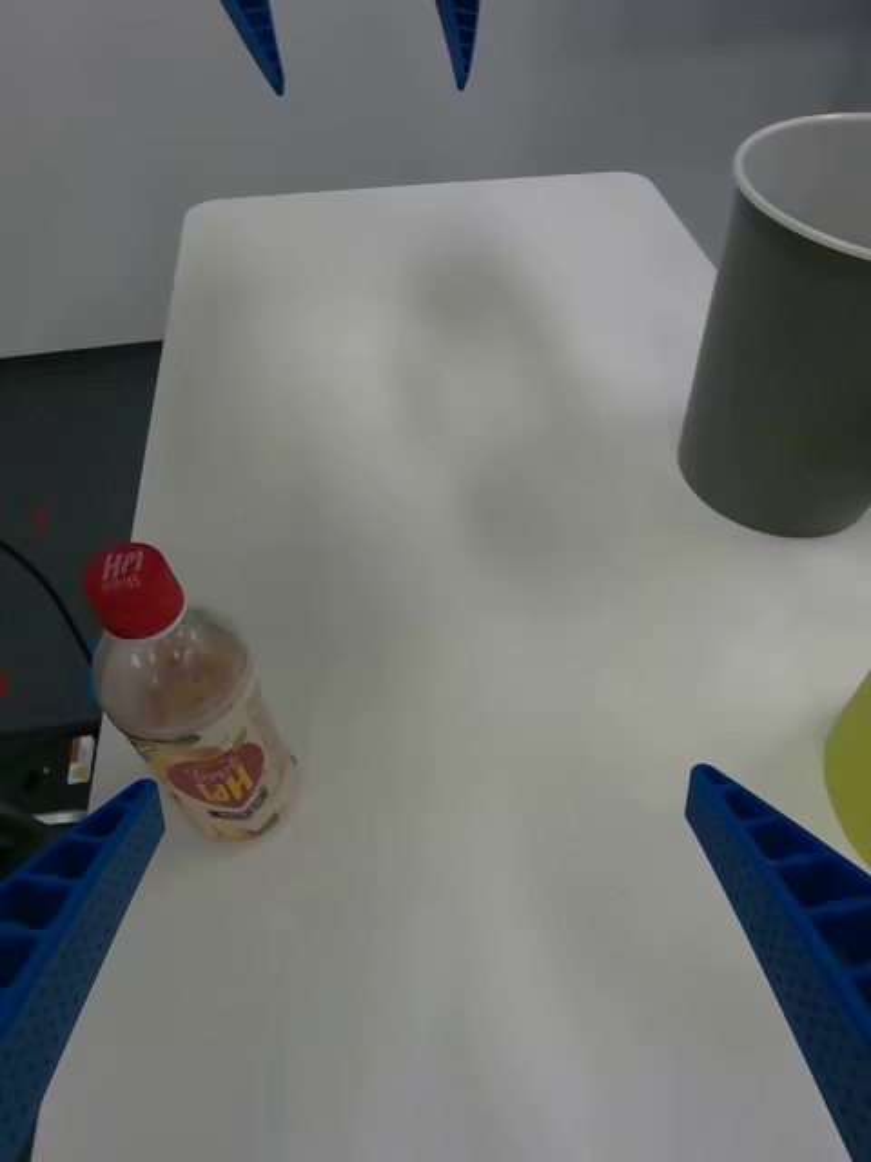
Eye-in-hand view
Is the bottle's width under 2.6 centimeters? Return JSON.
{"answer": false}

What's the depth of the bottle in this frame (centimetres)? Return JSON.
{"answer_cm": 29.1}

